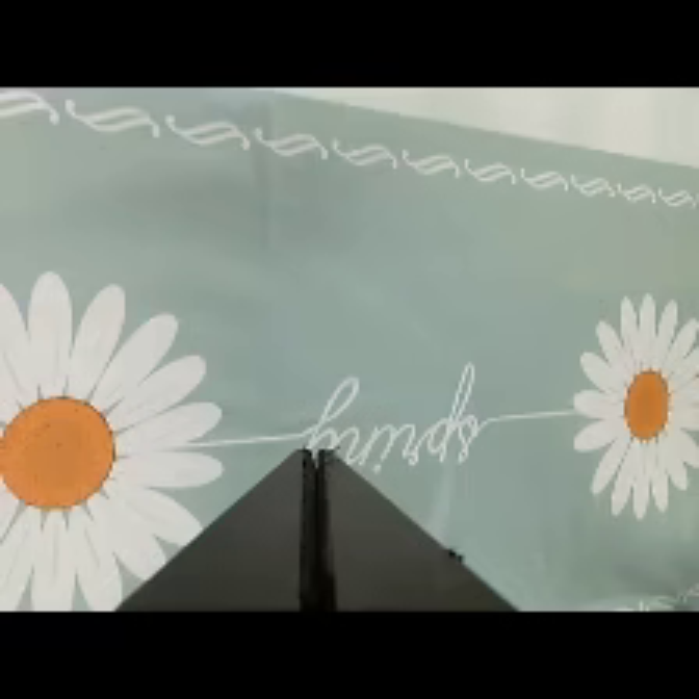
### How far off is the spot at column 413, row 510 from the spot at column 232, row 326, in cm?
11.9 cm.

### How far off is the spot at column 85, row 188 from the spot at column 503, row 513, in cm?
23.9 cm.

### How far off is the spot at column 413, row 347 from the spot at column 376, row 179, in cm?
7.4 cm.

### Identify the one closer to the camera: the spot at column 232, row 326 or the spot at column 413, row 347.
The spot at column 232, row 326.

